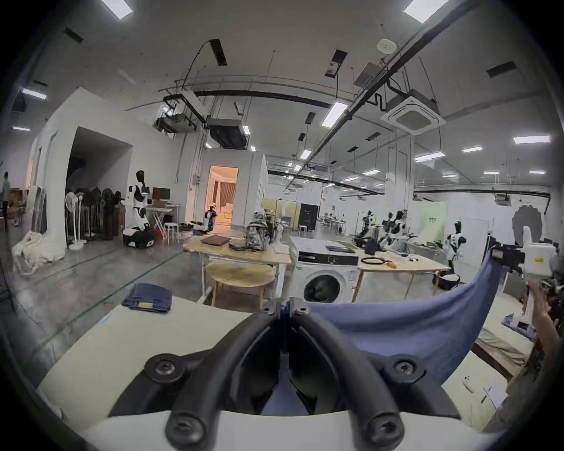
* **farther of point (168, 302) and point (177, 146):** Point (177, 146).
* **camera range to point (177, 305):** 0.8 metres.
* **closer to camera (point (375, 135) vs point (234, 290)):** Point (234, 290).
